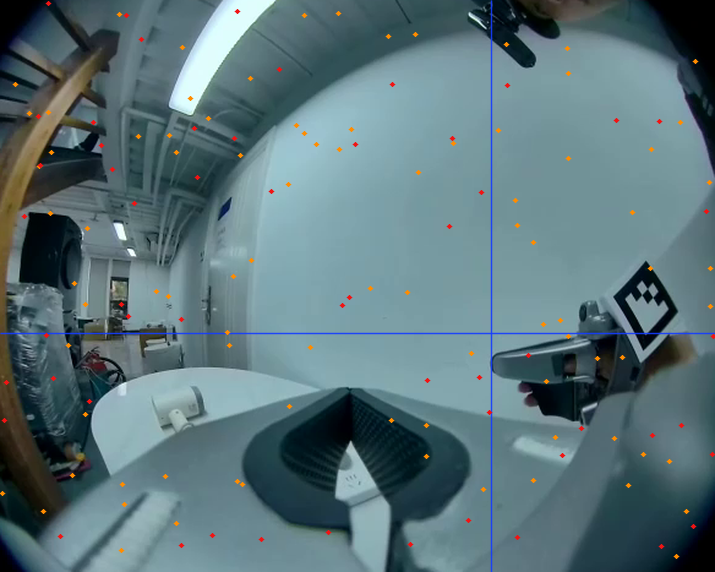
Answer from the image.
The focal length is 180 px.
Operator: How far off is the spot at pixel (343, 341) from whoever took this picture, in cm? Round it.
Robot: ~51 centimetres
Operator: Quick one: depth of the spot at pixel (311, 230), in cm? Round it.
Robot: ~62 centimetres
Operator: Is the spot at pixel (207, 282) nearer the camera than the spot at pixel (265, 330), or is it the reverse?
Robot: the spot at pixel (265, 330)
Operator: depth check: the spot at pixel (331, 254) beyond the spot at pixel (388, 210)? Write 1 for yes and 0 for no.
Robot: 1
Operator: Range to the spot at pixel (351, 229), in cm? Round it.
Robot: ~52 centimetres
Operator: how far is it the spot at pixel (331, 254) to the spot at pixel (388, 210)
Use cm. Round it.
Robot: ~21 centimetres
